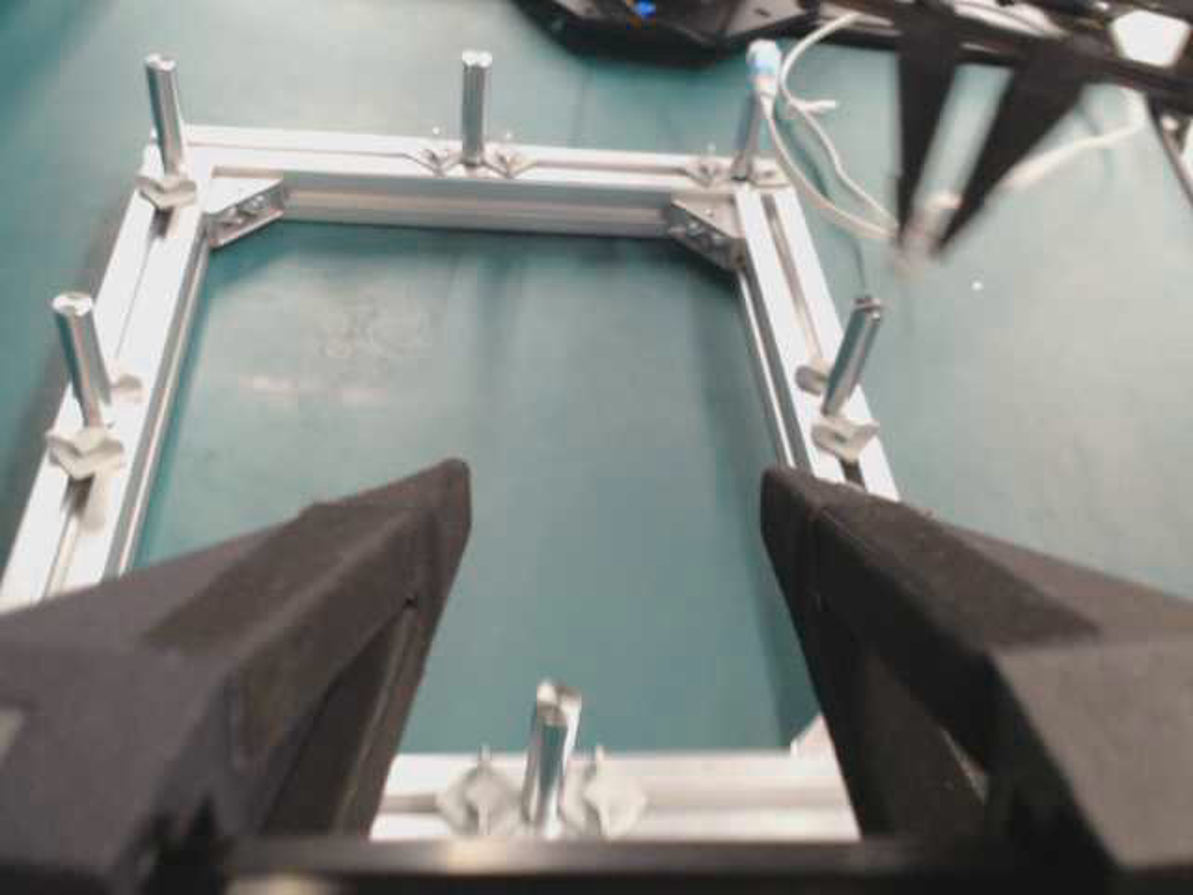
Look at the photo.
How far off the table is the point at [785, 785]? 3.2 cm.
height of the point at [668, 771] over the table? 3.3 cm.
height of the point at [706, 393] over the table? 0.0 cm.
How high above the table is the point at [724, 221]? 2.2 cm.
